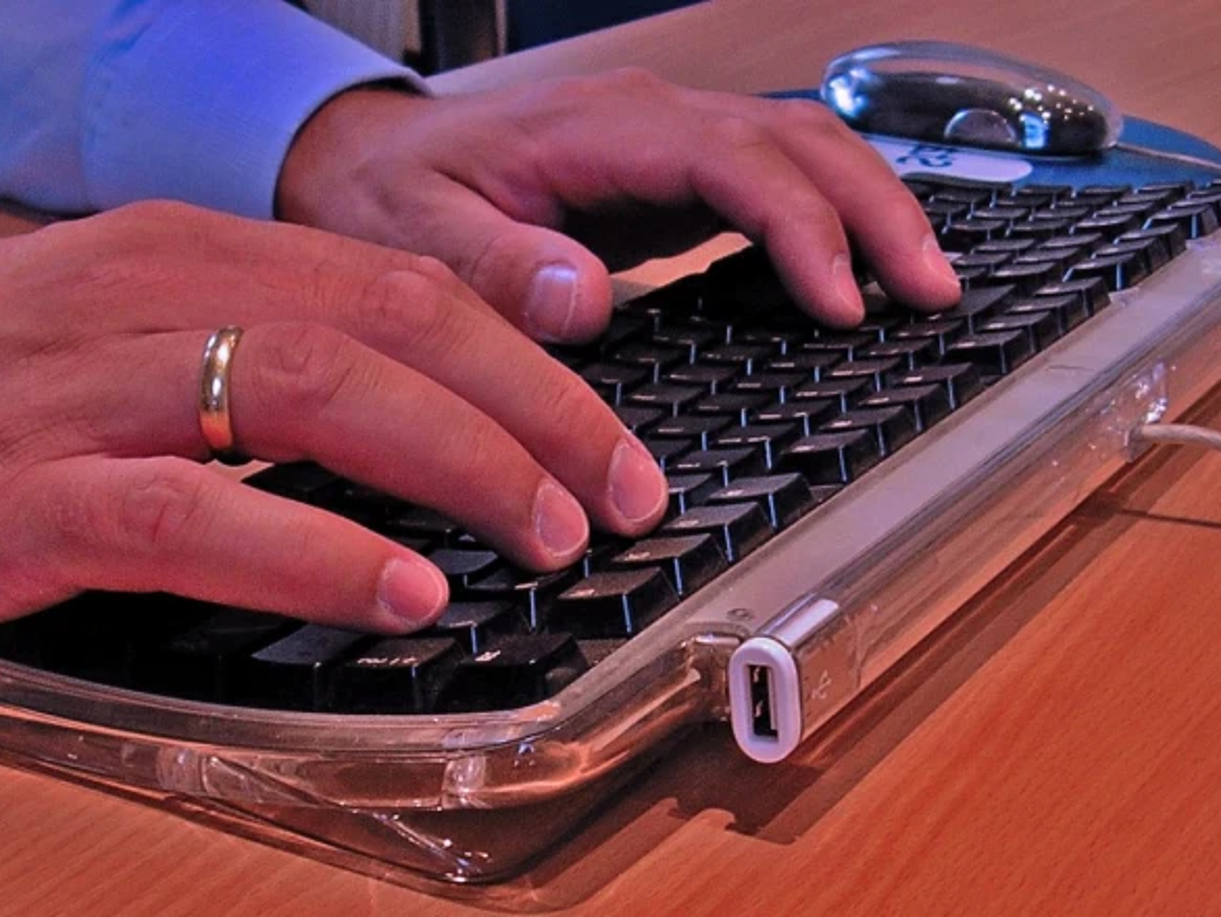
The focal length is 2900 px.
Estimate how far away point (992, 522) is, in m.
0.595
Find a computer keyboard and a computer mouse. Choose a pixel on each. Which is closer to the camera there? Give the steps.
Computer keyboard: at (707, 436), depth ≈ 62.5 cm
Computer mouse: at (967, 101), depth ≈ 91.9 cm
Depths: 62.5 < 91.9
Answer: computer keyboard
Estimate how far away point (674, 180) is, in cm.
78.3
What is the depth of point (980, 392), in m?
0.649
